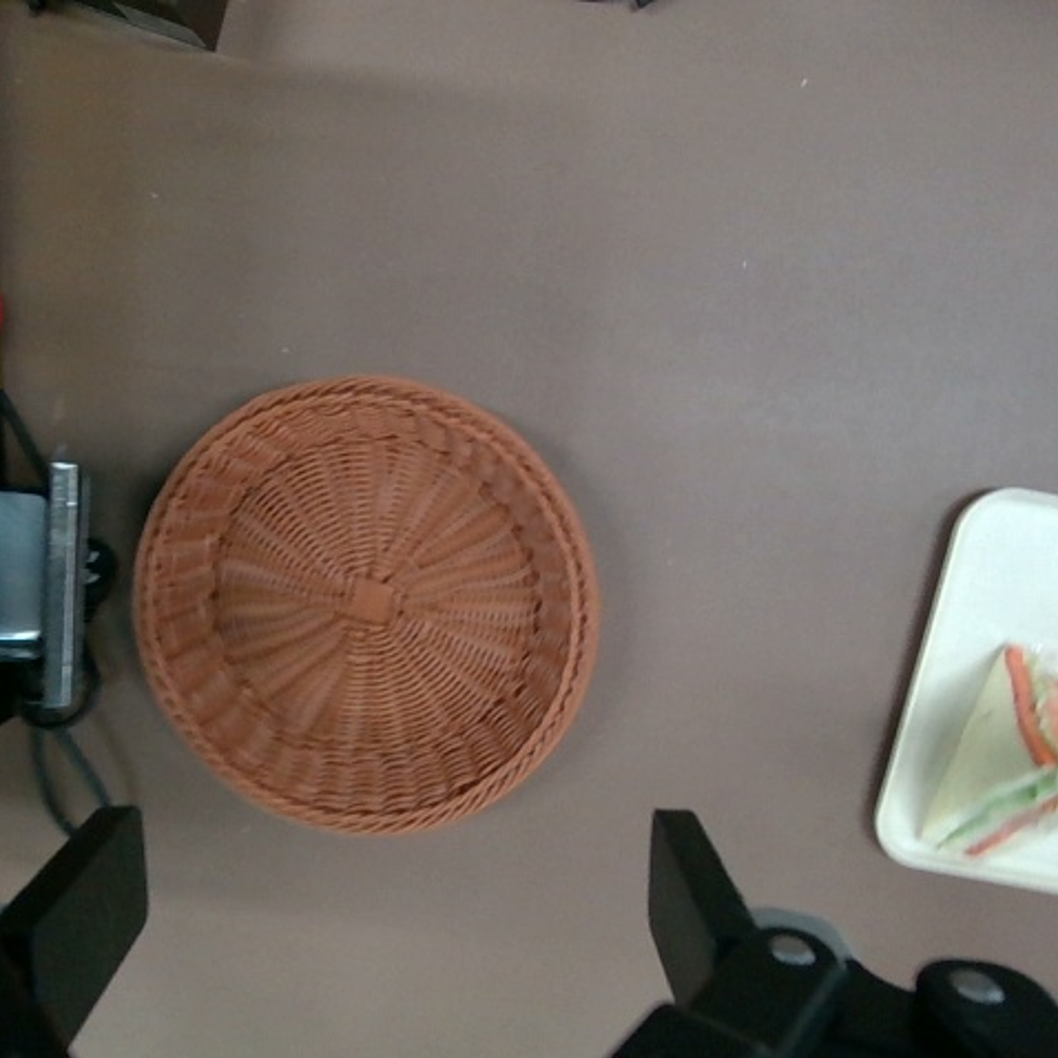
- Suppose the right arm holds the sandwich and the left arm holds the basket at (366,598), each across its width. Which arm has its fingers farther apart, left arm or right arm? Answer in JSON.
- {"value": "left arm"}
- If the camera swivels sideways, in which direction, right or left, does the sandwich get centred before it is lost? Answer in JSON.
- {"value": "right"}
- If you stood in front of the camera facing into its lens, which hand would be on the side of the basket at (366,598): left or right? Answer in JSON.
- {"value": "right"}
